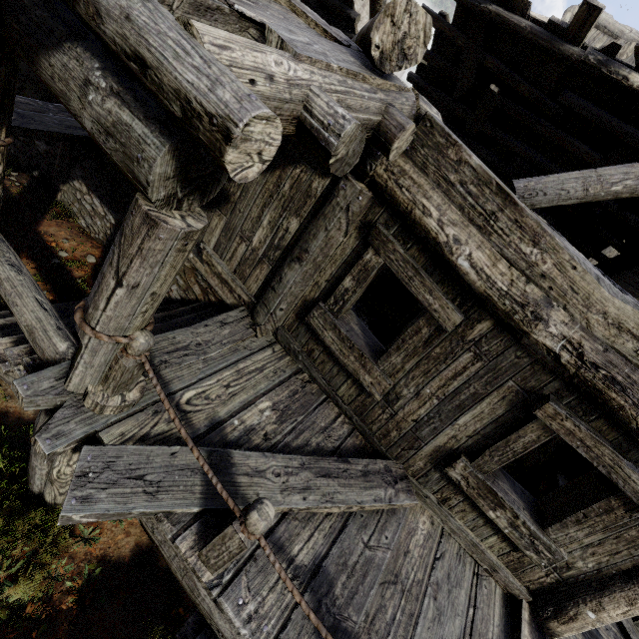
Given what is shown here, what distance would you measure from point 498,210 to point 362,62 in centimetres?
172

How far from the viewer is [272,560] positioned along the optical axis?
2.18m

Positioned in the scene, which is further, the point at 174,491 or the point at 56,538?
the point at 56,538

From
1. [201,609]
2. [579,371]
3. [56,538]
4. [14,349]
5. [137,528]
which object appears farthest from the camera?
[137,528]

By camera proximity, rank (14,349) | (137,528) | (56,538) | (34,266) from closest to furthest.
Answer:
(14,349)
(56,538)
(137,528)
(34,266)

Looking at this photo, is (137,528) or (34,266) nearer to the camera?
(137,528)

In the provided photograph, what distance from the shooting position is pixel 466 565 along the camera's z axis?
12.2 ft

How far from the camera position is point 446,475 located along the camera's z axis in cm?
376

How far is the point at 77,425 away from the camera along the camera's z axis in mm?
2516

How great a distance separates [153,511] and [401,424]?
2.70 metres

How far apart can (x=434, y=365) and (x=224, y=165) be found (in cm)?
303

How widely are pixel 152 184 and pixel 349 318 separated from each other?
9.32 feet

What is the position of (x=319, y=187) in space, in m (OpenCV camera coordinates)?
(0.01, -1.52, 3.67)

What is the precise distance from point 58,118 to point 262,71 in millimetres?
5035

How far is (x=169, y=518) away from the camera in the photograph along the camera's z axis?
247 centimetres

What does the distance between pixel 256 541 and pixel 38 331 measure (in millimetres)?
2640

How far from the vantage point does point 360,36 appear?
10.5 ft

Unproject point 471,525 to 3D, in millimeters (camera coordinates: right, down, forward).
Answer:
(1812, 2454, 3803)

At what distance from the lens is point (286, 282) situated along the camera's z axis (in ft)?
13.1

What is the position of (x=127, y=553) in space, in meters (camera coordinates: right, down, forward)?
(-2.36, 2.88, 3.93)

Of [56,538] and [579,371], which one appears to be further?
[56,538]

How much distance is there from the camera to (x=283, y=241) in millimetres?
4043

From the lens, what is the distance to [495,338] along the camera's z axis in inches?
126
